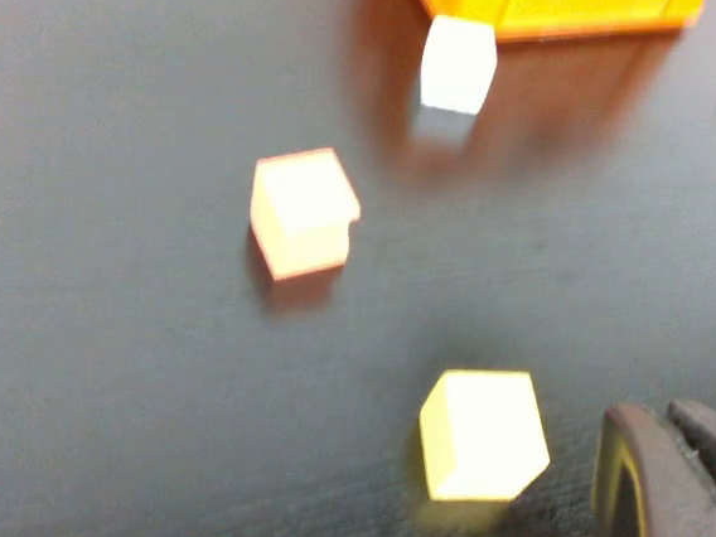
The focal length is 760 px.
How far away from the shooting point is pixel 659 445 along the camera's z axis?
0.10 m

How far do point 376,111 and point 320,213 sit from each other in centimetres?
12.7

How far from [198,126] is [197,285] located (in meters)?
0.10

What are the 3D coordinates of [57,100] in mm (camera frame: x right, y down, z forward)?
(-155, -87, 398)

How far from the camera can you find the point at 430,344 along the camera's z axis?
1.160 feet

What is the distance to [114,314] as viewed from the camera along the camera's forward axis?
13.03 inches

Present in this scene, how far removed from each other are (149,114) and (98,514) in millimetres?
212

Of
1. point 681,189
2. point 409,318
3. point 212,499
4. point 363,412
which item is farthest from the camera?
point 681,189

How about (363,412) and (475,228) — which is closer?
(363,412)

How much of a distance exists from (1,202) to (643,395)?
31.2 centimetres

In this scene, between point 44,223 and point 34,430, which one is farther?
point 44,223

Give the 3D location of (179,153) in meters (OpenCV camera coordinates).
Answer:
(-0.092, -0.059, 0.393)

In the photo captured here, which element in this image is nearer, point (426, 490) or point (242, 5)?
point (426, 490)

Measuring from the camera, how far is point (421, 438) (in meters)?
0.32

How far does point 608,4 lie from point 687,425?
468 millimetres

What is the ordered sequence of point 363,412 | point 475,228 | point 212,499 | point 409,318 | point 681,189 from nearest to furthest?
1. point 212,499
2. point 363,412
3. point 409,318
4. point 475,228
5. point 681,189

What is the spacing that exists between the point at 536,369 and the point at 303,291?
0.12m

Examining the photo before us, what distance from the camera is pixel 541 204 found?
1.388 feet

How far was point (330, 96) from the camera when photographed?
0.44 meters

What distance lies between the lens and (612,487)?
0.11 metres

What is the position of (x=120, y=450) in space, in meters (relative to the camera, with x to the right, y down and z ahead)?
(-0.092, 0.070, 0.296)

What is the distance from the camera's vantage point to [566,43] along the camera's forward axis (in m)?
0.52

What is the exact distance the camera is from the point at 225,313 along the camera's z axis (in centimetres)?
34.2
